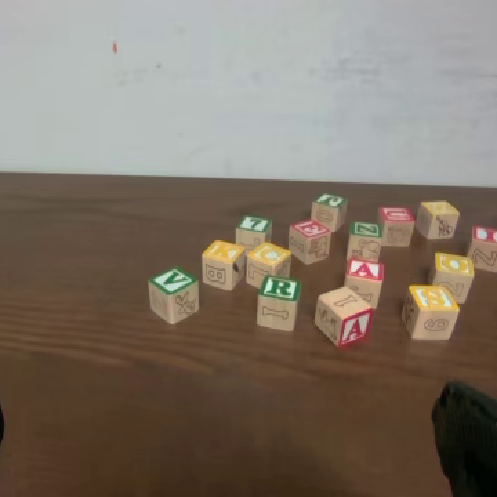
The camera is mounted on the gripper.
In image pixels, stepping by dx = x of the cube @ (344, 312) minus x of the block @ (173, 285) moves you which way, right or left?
right
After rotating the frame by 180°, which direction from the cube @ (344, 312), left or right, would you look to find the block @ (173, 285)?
right
